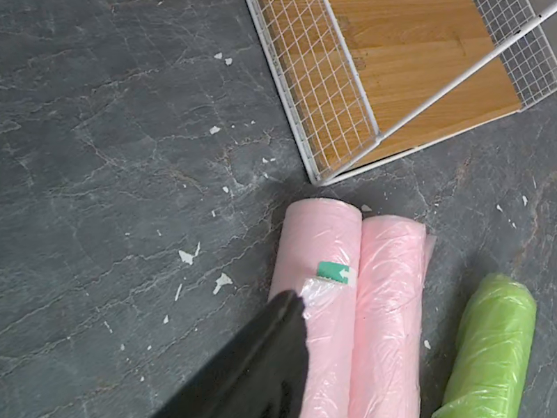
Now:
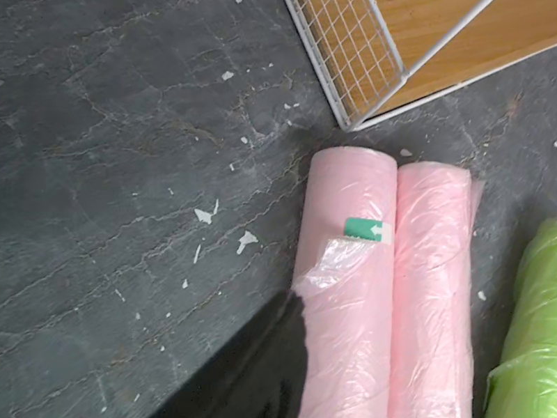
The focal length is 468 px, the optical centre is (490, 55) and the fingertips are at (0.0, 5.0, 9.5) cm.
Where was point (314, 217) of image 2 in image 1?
[288, 260]
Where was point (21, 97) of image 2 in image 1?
[35, 140]
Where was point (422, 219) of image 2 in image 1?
[383, 266]
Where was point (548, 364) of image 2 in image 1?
[486, 404]
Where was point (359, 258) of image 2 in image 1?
[329, 298]
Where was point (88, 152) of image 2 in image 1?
[89, 194]
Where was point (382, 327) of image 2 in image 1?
[345, 361]
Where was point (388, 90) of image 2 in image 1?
[362, 150]
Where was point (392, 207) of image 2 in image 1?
[356, 255]
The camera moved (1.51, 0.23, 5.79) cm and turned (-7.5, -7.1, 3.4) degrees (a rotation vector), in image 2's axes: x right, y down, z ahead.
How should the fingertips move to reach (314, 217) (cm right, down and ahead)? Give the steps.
In image 1: (288, 260)
Lens distortion: small
Corrected for the turn = (288, 260) rotated by (7.5, 7.1, -3.4) degrees = (371, 193)
Parallax in x = 371 - 314 = 57 px
Pixels from centre = 371 - 490 = -119 px
Depth = (focal length * move right - pixels from centre * move ahead) / parallax = (468 * 1.51 - (-119) * 5.79) / 57 = (706.68 - (-689.01)) / 57 = 1395.69 / 57 = 24.5 cm
Right of the camera ~ -9.3 cm
Down from the camera ~ 8.0 cm
Offset = (right, down, depth) - fingertips = (-9.3, 8.0, 24.5) - (0.0, 5.0, 9.5) = (-9.3, 3.0, 15.0) cm
Between the fingers? no
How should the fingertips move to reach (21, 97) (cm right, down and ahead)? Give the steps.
In image 1: (35, 140)
Lens distortion: small
Corrected for the turn = (35, 140) rotated by (7.5, 7.1, -3.4) degrees = (146, 95)
Parallax in x = 146 - 21 = 125 px
Pixels from centre = 146 - 490 = -344 px
Depth = (focal length * move right - pixels from centre * move ahead) / parallax = (468 * 1.51 - (-344) * 5.79) / 125 = (706.68 - (-1991.76)) / 125 = 2698.44 / 125 = 21.6 cm
Right of the camera = (x - centre x) * depth / focal length = (21 - 490) * 21.6 / 468 = -21.6 cm
Down from the camera = (y - centre y) * depth / focal length = (97 - 55) * 21.6 / 468 = 1.9 cm
Offset = (right, down, depth) - fingertips = (-21.6, 1.9, 21.6) - (0.0, 5.0, 9.5) = (-21.6, -3.1, 12.1) cm
Between the fingers? no
